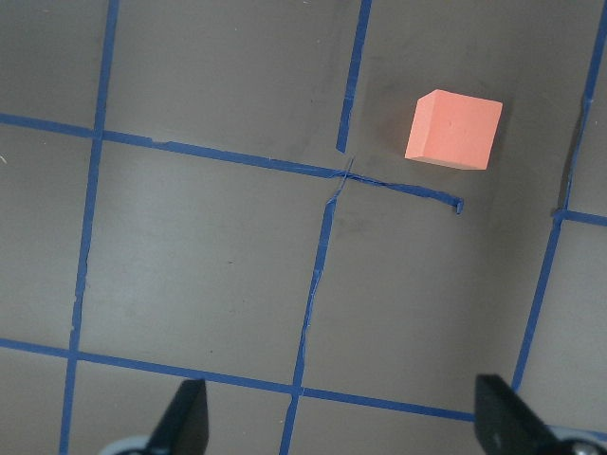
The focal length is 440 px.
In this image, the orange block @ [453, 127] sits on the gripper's right.
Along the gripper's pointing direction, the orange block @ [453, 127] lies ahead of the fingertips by 24 centimetres.
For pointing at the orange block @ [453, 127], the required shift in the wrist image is up.
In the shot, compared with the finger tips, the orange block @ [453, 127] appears higher.
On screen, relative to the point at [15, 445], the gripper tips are higher.
